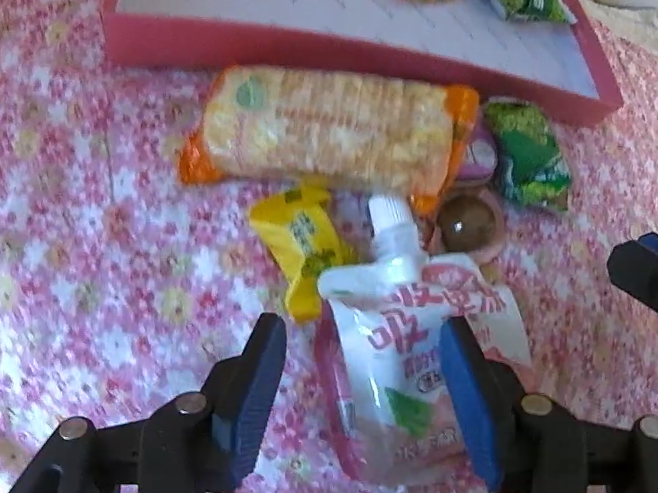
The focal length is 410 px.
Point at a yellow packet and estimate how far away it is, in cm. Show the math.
Location: (303, 245)
Edges: (276, 264), (340, 238)
Apparent size = √((340 - 276)² + (264 - 238)²) = 69 px
Actual size ≈ 2.4 cm
Depth = focal length × actual size / apparent size = 410 × 2.4 / 69 = 14.3 cm
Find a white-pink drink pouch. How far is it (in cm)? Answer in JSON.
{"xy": [410, 352], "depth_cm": 11.7}
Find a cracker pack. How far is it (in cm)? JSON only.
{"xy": [323, 127], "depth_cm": 13.7}
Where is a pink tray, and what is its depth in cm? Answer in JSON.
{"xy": [269, 41], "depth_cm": 14.0}
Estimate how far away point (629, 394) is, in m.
0.18
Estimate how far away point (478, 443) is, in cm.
7.5
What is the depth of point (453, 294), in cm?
13.7
